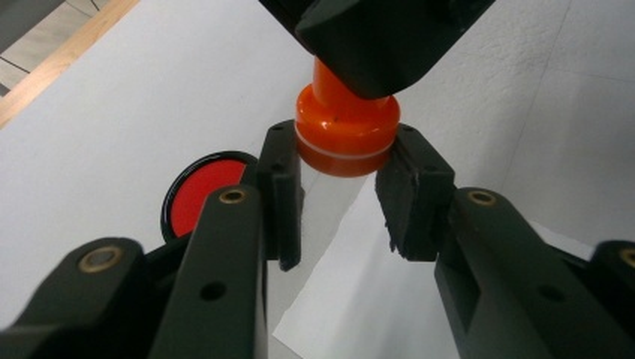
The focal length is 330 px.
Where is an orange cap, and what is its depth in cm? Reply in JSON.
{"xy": [346, 123], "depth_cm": 8.3}
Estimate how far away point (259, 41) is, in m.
0.268
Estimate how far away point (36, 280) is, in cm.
20.1
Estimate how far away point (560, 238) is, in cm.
14.6
